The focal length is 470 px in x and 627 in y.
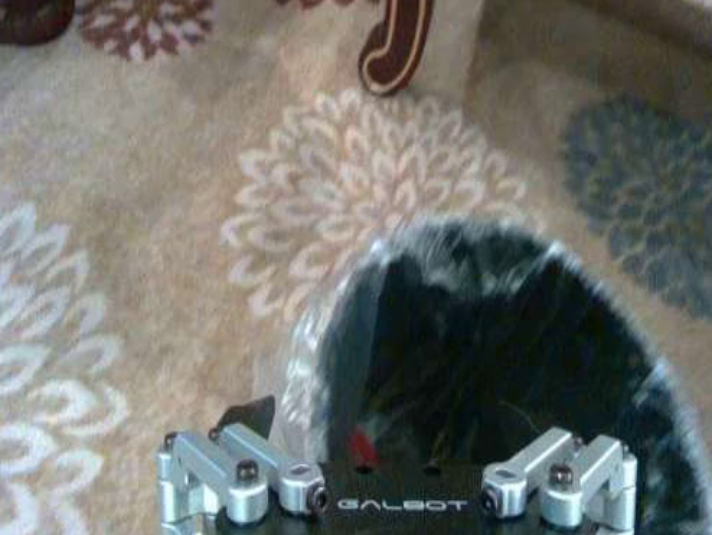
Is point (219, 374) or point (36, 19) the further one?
point (36, 19)

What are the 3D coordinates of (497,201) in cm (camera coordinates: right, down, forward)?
(20.6, -7.3, 66.5)

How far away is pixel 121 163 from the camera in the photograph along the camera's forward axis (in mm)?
594

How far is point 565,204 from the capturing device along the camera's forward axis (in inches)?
26.77

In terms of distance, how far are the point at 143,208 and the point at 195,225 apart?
65 mm

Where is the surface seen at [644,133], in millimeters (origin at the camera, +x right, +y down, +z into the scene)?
(503, -175, 788)

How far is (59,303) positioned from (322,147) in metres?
0.35

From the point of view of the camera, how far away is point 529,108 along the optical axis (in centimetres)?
76.8

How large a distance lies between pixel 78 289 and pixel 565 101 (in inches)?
30.04

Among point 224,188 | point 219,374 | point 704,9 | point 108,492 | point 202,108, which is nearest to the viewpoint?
point 108,492

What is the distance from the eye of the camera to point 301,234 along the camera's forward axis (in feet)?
1.93

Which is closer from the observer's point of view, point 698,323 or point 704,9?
point 698,323

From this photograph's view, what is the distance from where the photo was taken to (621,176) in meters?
0.73

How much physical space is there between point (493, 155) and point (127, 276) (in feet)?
1.71

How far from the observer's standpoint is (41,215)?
1.777 ft

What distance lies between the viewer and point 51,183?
56.3cm

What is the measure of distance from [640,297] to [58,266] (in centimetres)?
72.4

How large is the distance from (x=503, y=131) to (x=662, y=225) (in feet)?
0.85

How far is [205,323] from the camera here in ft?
1.68

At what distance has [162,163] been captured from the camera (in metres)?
0.60

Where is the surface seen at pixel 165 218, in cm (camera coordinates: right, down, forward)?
(-23.2, -4.6, 56.7)

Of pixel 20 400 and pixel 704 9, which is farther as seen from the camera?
pixel 704 9

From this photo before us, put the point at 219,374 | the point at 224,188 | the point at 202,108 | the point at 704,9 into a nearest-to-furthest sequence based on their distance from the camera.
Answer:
the point at 219,374
the point at 224,188
the point at 202,108
the point at 704,9
